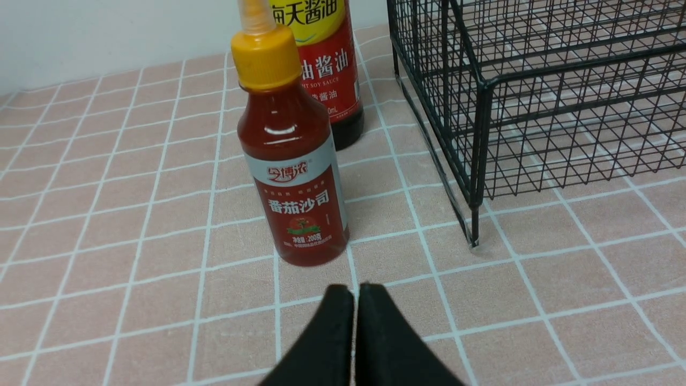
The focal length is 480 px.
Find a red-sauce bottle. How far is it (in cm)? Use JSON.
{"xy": [284, 126], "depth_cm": 24.4}
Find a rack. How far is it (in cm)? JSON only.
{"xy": [506, 63], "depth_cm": 45.9}
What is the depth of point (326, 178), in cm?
27.2
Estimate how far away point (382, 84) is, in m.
0.465
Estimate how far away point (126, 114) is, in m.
0.484
